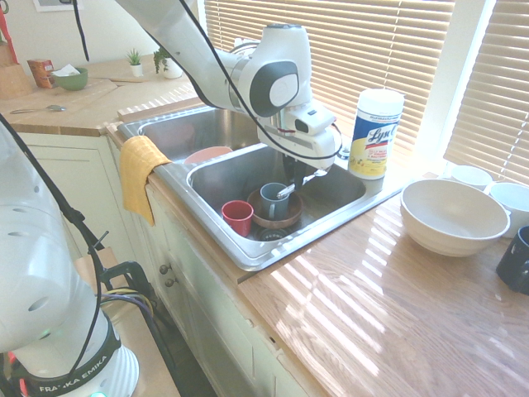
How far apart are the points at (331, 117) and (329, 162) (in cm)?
8.5
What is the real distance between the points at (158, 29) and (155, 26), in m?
0.020
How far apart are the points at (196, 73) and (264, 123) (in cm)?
20.4
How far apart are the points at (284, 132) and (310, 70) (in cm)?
12.5
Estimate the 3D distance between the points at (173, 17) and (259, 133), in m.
0.378
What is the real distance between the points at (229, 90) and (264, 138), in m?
0.217
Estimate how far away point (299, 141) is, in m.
0.646
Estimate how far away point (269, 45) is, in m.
0.514
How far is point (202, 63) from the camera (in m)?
0.539
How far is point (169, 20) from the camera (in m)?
0.374
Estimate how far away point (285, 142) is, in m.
0.678
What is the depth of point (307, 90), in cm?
59.1
